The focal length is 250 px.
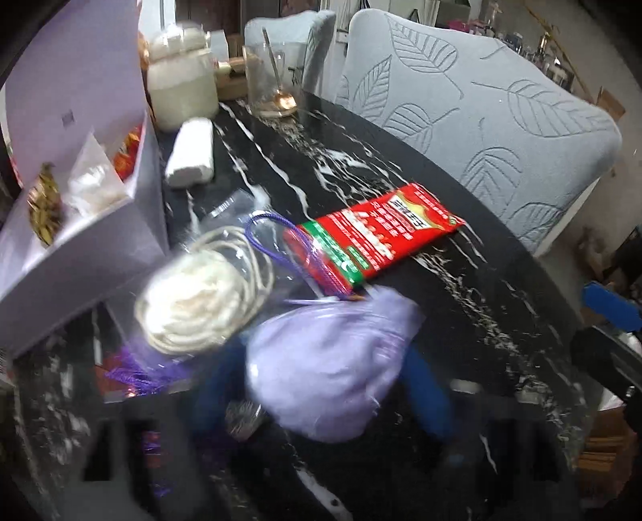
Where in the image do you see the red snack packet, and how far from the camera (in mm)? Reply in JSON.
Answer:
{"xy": [372, 239], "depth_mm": 154}

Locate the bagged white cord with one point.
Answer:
(200, 296)

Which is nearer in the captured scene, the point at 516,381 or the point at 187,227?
the point at 516,381

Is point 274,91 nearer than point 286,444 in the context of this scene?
No

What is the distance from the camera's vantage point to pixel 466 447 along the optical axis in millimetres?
43

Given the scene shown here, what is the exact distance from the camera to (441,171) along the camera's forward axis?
0.241m

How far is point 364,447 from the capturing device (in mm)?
95

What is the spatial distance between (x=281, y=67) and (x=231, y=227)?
242 mm

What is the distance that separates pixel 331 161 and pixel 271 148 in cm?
6.7

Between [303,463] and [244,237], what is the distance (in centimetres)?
12.9

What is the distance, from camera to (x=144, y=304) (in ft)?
0.358

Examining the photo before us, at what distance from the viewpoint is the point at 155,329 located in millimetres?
102

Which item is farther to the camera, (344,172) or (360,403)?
(344,172)

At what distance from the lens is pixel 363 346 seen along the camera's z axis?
9.4 centimetres

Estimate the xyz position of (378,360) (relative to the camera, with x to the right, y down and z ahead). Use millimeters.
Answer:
(24, 36, 93)

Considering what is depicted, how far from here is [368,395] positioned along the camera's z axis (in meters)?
0.086

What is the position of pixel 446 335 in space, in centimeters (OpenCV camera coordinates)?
(7.7, 3.9, 13.1)

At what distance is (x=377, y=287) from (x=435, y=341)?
4.9cm

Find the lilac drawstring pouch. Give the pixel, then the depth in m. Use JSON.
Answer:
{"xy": [328, 361], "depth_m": 0.089}

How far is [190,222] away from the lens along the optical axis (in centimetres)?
16.8
